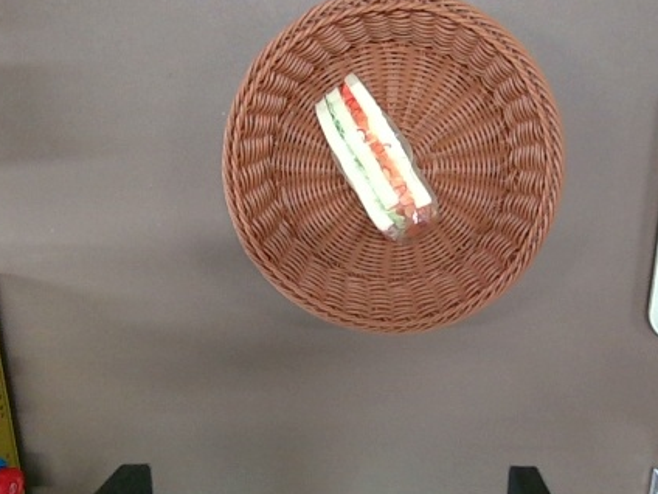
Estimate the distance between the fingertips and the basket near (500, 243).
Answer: approx 42.4 cm
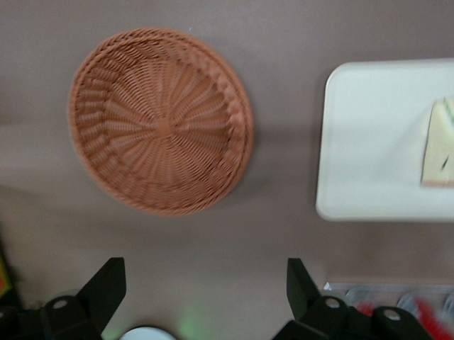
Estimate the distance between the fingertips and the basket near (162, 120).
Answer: approx 35.0 cm
